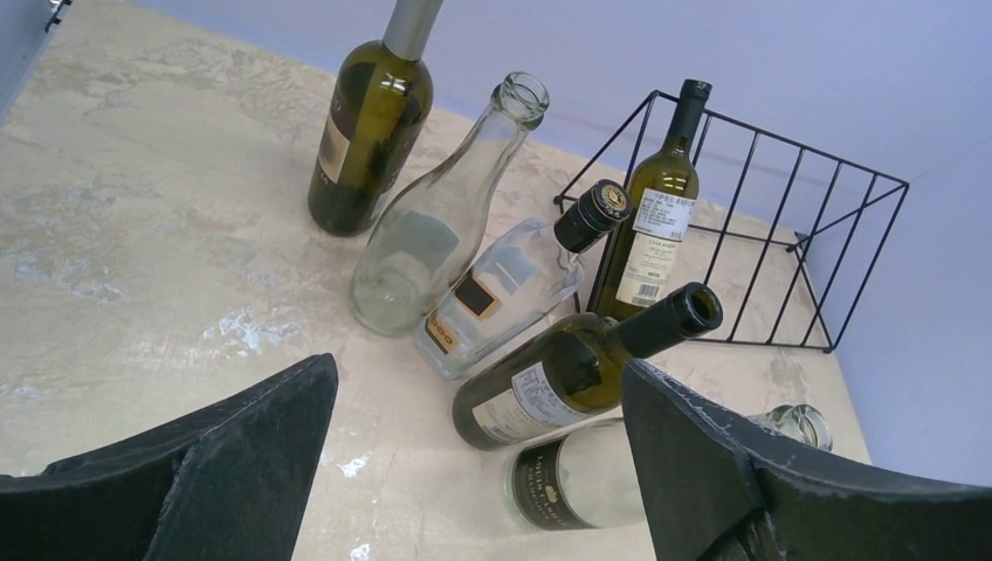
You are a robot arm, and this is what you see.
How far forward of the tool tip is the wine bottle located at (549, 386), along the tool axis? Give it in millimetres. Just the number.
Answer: 102
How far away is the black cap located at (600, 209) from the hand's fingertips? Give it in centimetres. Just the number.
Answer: 18.5
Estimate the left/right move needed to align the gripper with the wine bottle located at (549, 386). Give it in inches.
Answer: right 1.6
